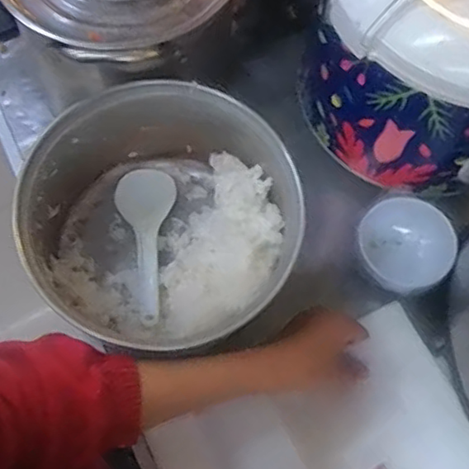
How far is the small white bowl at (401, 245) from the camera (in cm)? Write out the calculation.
Opposite edges: (357, 245), (458, 245)
Actual size ≈ 9.9 cm
Apparent size = 458 - 357 = 101 px
Focal length ≈ 630 px
Distance = focal length · actual size / apparent size = 630 · 9.9 / 101 = 61.8 cm
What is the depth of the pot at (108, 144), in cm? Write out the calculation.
Opposite edges: (12, 217), (305, 217)
Actual size ≈ 26.7 cm
Apparent size = 305 - 12 = 293 px
Distance = focal length · actual size / apparent size = 630 · 26.7 / 293 = 57.4 cm
